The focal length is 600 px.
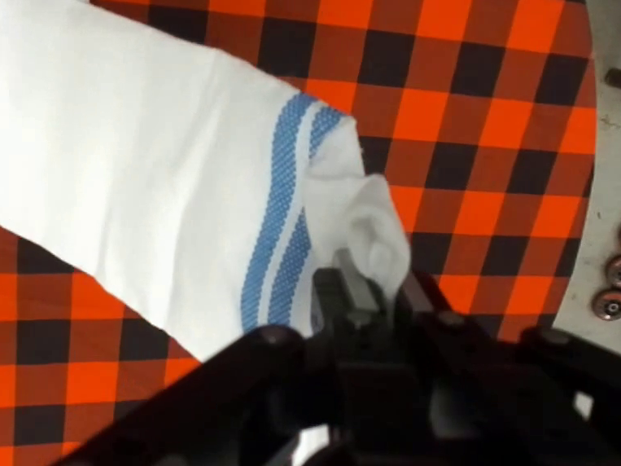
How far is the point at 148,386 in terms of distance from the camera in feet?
1.642

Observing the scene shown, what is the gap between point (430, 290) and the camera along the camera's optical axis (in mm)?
151

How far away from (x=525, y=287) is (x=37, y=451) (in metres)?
0.465

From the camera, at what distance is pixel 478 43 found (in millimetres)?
477

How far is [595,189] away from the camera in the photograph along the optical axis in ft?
5.132

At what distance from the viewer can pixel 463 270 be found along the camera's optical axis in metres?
0.557

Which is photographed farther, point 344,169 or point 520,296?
point 520,296

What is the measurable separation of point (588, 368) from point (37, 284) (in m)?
0.414

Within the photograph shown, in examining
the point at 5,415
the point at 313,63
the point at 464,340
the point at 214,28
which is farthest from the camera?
the point at 5,415

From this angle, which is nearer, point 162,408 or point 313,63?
point 162,408

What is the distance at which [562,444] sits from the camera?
91 mm

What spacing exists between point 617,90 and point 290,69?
1283 millimetres

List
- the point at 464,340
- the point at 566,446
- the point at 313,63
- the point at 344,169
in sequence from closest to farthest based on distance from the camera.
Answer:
the point at 566,446, the point at 464,340, the point at 344,169, the point at 313,63

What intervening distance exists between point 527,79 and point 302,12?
0.200m

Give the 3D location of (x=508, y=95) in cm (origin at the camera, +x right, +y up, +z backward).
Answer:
(16.0, 11.2, -50.3)

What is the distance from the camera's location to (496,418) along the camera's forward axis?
0.321ft

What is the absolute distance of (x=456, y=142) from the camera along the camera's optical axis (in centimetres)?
50.5

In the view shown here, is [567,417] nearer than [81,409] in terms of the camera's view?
Yes

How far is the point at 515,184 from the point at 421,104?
12.2 cm

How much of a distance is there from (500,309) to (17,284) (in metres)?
0.430

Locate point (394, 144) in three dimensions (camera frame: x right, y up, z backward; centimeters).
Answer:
(6.6, 7.1, -48.7)

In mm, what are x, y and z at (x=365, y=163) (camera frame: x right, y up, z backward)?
(44, 56, -486)

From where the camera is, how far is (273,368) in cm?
11.2
